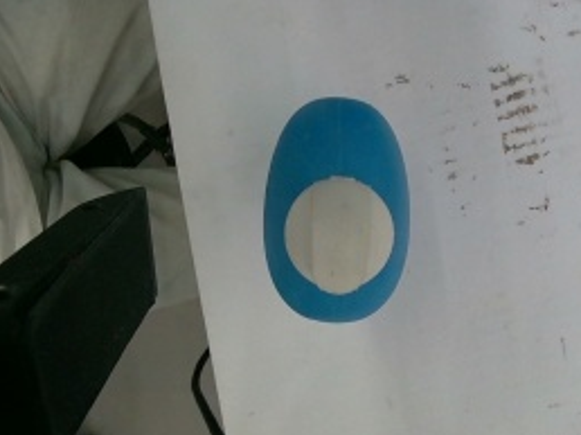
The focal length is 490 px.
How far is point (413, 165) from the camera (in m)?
0.336
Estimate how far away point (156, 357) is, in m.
1.024
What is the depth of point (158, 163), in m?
0.869
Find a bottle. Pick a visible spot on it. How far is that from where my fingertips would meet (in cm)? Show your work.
Where the fingertips would meet: at (366, 208), depth ≈ 11.2 cm
Bottle: at (336, 222), depth ≈ 14.0 cm
Ahead = object depth − fingertip depth = 14.0 − 11.2 = 2.8 cm
Right of the fingertips ≈ -0.6 cm
Down from the fingertips ≈ 0.6 cm
Total distance = √(ahead² + right² + down²) = √(2.8² + (-0.6)² + 0.6²) = 2.9 cm
